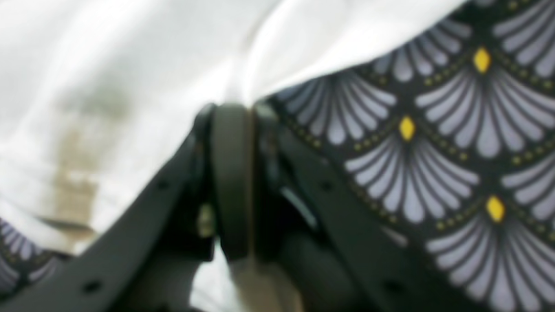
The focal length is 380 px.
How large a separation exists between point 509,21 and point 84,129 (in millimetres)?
137

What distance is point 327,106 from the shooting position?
0.117m

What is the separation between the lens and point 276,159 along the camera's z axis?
0.092 metres

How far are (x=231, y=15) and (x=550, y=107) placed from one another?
0.096m

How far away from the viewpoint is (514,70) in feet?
0.364

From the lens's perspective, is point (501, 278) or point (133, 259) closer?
point (133, 259)

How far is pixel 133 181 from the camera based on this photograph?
12.3cm

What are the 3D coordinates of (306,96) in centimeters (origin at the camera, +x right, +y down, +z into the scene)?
(0.8, -1.8, 11.4)

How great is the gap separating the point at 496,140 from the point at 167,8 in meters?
0.106

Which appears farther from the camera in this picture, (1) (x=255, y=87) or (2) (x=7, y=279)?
(2) (x=7, y=279)

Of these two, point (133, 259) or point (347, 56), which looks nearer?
point (133, 259)

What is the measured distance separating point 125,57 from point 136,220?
0.236ft

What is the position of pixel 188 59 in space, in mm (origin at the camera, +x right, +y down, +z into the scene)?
(-30, -32, 124)

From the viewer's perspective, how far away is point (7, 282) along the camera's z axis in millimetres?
144

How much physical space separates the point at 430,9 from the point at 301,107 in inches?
1.79

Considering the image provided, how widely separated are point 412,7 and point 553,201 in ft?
0.214

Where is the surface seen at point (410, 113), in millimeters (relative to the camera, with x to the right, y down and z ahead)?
(39, -13, 115)

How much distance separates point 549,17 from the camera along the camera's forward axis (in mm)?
110

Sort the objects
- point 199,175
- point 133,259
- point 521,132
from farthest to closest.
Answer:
point 521,132 → point 199,175 → point 133,259

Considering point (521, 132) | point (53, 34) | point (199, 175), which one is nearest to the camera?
point (199, 175)

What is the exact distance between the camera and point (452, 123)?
113mm

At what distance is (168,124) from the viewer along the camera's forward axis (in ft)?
0.406

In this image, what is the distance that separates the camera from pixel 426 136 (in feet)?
0.374
